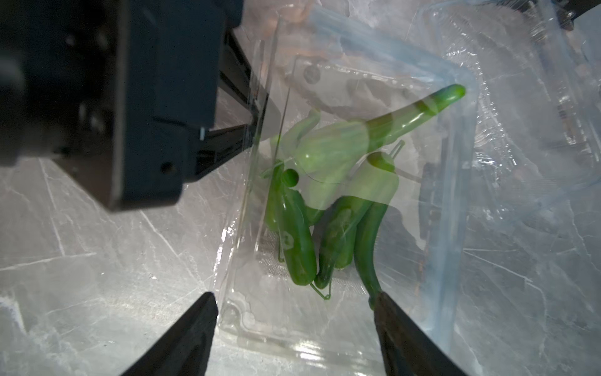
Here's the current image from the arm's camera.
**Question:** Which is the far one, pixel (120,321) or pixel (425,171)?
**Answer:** pixel (425,171)

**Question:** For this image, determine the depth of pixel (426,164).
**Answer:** 216 mm

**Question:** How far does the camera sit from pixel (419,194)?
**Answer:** 211 mm

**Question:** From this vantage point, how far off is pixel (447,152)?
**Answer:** 221 mm

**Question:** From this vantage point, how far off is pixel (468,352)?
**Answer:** 201 mm

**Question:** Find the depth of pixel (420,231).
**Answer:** 207 mm

